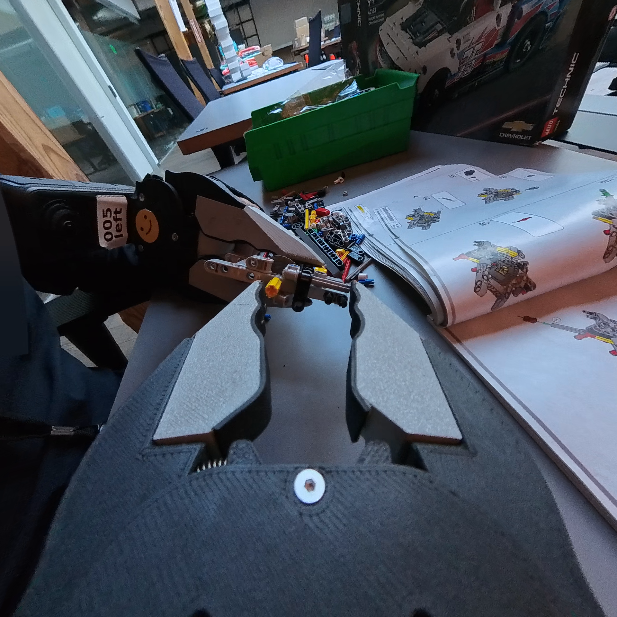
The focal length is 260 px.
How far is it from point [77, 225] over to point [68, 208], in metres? 0.01 m
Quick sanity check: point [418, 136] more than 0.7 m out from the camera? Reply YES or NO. NO
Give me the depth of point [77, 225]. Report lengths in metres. 0.16 m
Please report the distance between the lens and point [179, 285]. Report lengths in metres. 0.21 m
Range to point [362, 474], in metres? 0.05 m
